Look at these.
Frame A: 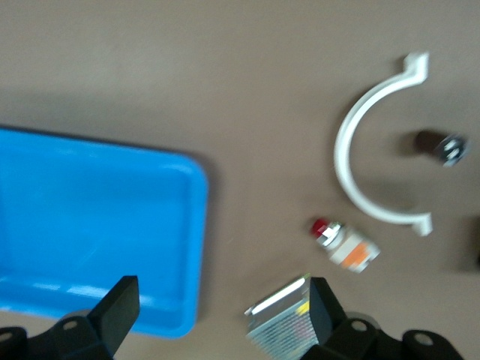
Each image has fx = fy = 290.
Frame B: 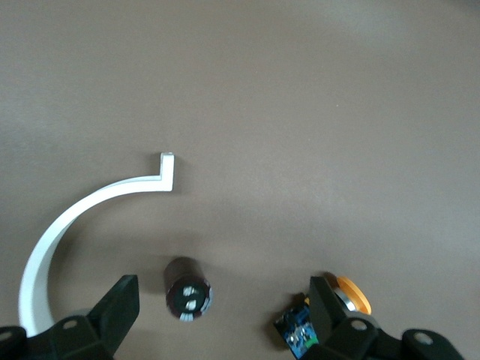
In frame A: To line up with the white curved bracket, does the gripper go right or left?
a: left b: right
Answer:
b
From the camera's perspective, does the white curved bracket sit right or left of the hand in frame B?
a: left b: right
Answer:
a
